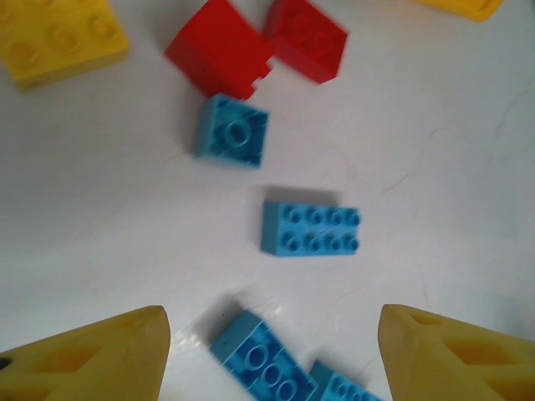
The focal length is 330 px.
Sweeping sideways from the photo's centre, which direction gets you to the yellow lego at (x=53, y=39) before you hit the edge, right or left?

Left

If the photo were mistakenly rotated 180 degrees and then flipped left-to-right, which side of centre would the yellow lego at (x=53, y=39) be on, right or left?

Left

